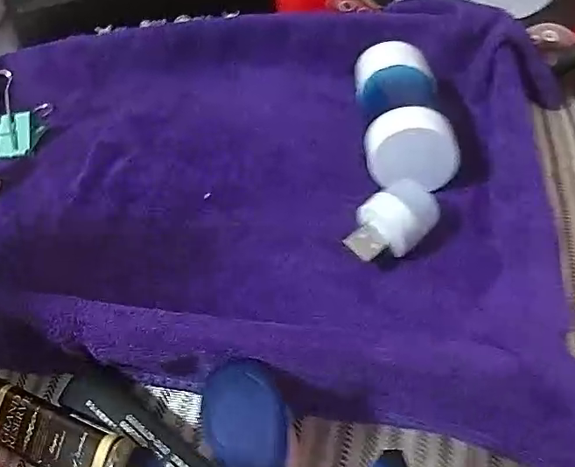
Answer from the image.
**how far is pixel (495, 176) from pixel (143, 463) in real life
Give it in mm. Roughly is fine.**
about 169 millimeters

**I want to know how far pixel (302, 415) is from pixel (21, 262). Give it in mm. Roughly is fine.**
about 151 millimeters

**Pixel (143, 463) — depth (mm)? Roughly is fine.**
about 100 millimeters

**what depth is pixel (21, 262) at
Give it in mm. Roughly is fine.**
about 229 millimeters

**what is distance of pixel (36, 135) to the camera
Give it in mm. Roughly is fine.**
about 294 millimeters

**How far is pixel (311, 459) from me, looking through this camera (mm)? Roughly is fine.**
about 154 millimeters

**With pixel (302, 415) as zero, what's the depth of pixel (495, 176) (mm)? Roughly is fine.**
about 41 millimeters

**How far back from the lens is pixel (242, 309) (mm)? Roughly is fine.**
about 192 millimeters

